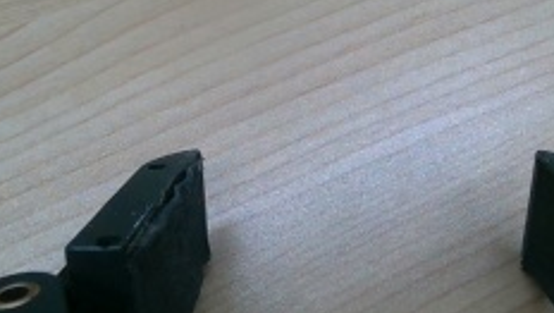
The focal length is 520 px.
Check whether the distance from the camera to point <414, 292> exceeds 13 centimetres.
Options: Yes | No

No

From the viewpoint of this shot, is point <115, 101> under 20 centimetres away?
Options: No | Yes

Yes

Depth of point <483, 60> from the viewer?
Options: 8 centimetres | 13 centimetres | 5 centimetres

13 centimetres

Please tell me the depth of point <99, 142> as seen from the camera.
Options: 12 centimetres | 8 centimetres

12 centimetres

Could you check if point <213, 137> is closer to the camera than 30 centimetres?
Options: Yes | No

Yes

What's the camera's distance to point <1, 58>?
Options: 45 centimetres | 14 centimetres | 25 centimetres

14 centimetres

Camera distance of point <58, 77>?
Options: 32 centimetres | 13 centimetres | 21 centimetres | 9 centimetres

13 centimetres

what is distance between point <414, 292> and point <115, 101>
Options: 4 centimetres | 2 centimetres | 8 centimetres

8 centimetres

